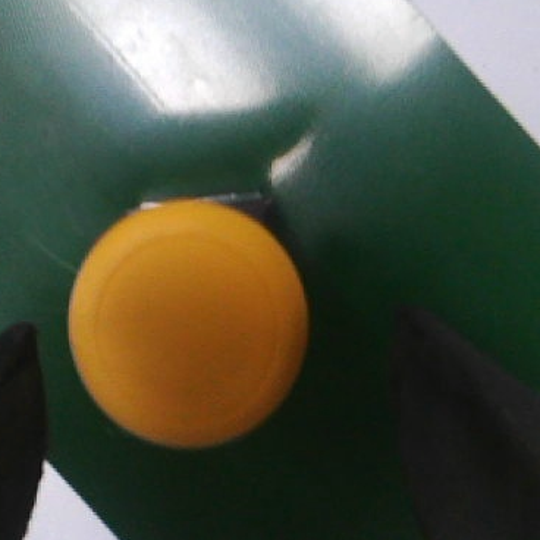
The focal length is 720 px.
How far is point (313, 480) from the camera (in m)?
0.192
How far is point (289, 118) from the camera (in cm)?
18.9
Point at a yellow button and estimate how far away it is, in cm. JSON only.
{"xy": [188, 305], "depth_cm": 11.7}
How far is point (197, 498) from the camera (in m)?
0.193
